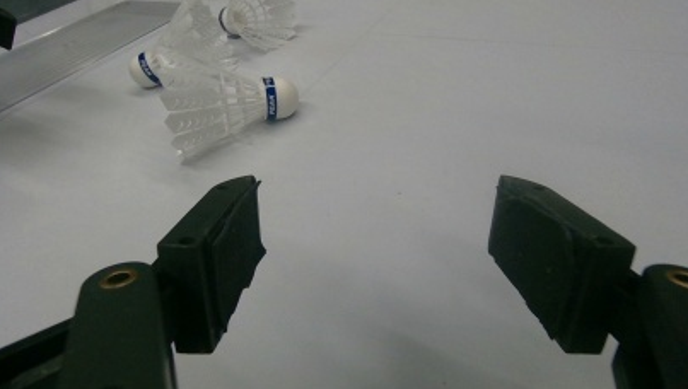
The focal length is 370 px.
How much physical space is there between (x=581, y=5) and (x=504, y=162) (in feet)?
0.736

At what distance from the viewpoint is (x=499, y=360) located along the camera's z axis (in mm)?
121

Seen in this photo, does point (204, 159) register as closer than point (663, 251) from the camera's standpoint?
No

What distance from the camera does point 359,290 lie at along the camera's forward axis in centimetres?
14.5

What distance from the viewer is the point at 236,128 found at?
0.221 metres

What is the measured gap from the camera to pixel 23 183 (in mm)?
229

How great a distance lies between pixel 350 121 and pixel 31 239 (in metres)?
0.183

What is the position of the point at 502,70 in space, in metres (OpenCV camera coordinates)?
(0.108, -0.084, 0.250)

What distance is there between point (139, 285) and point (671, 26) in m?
0.368

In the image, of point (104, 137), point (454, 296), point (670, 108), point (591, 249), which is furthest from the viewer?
point (104, 137)

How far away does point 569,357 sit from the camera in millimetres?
119

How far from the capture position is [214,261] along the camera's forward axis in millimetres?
71

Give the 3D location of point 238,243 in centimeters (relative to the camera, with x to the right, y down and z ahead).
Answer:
(-2.4, 1.1, 8.4)

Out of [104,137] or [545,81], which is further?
[104,137]

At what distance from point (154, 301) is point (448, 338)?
10.0cm

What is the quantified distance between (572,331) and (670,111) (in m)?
0.198

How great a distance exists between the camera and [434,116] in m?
0.221

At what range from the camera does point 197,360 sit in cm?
13.4

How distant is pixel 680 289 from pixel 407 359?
8.3 cm

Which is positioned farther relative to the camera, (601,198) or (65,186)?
(65,186)

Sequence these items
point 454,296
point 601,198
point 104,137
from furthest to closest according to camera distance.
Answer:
point 104,137 > point 601,198 > point 454,296

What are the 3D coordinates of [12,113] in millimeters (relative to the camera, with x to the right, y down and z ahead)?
(-271, -67, 303)

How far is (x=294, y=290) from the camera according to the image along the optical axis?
14.9cm
